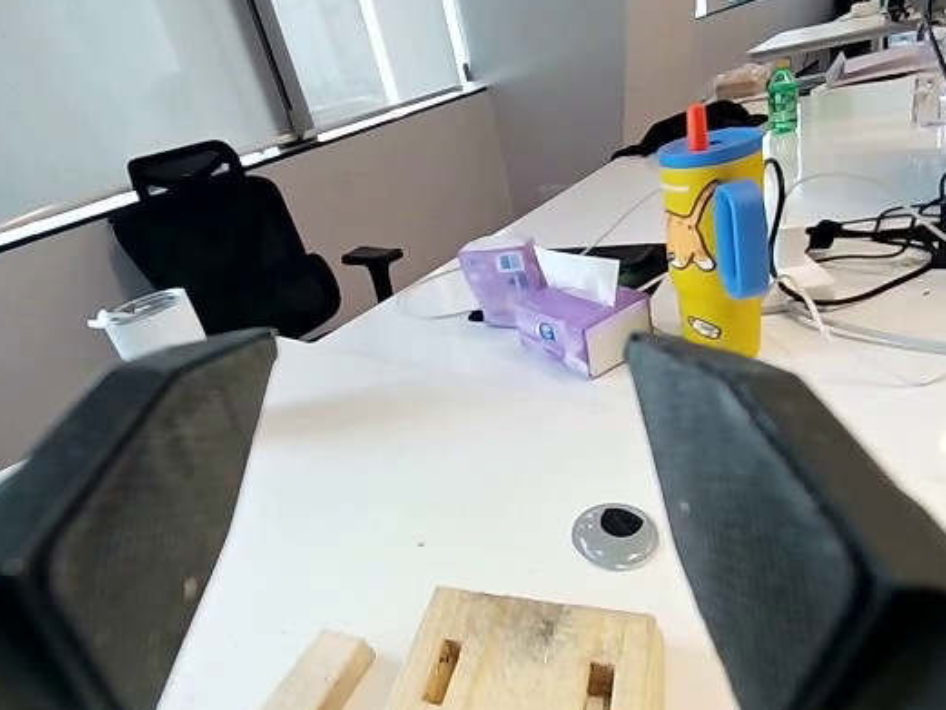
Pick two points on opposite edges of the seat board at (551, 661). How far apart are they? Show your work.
Real span ≈ 11.0 cm
Edge pixels: (405, 661), (663, 661)
Span in pixels = 663 − 405 = 258 px
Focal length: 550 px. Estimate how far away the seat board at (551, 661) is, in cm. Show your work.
Depth = focal length × real span ÷ span in pixels = 550 × 11.0 ÷ 258 = 23.4 cm
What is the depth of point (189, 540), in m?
0.072
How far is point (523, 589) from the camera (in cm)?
35.4
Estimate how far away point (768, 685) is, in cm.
6.3
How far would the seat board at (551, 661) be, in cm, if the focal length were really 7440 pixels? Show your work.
Depth = focal length × real span ÷ span in pixels = 7440 × 11.0 ÷ 258 = 317.2 cm
